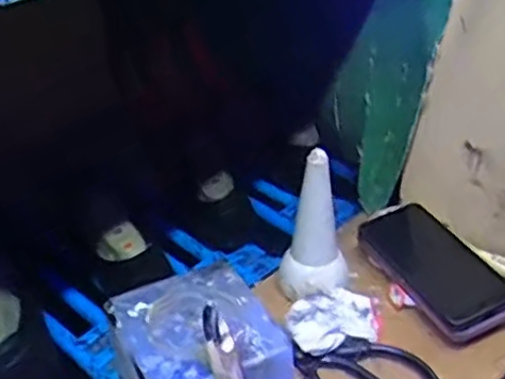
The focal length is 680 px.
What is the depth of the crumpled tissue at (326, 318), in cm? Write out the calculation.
Opposite edges: (288, 331), (374, 309)
True size ≈ 7.9 cm
Size in pixels = √((374 - 288)² + (331 - 309)²) = 89 px
Distance from the camera = focal length · true size / size in pixels = 680 · 7.9 / 89 = 60.4 cm
